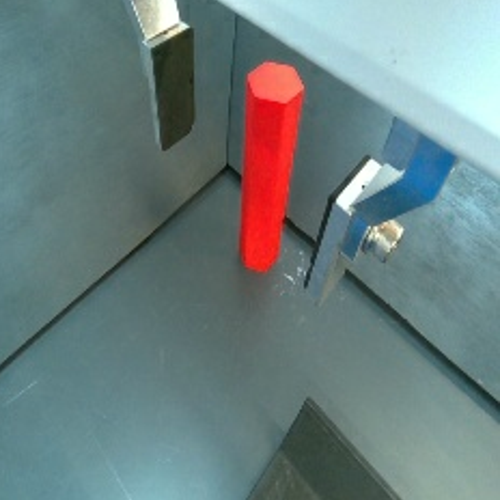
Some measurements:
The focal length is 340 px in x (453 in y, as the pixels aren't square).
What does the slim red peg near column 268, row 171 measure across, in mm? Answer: The slim red peg near column 268, row 171: about 39 mm.
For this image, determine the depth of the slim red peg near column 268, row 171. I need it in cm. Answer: Somewhere near 26.9 cm.
